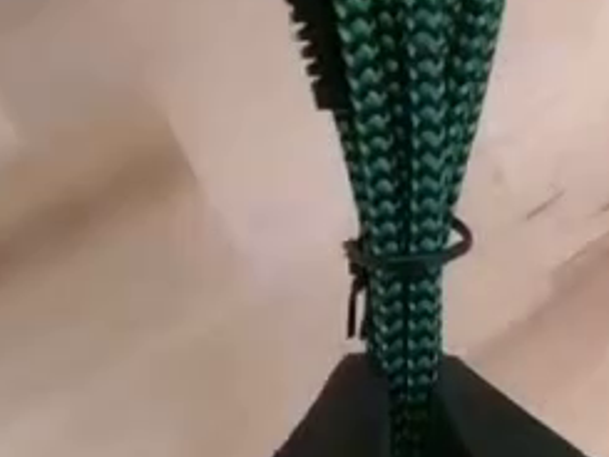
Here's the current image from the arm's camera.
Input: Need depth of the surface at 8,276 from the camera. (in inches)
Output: 6.2 inches
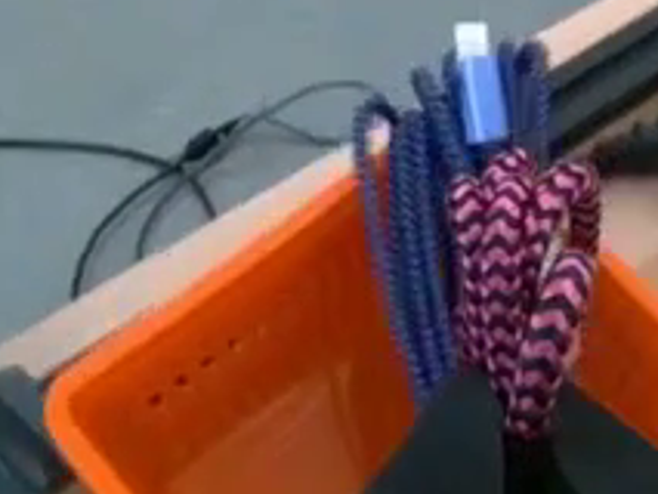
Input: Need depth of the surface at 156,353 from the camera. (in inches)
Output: 8.2 inches
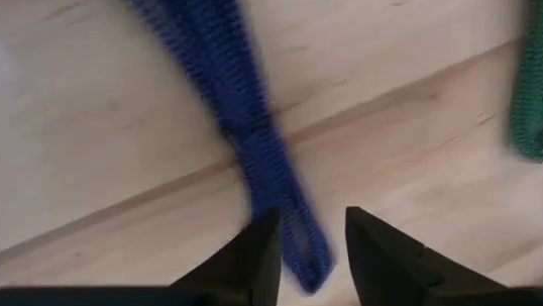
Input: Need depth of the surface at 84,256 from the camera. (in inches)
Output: 4.6 inches
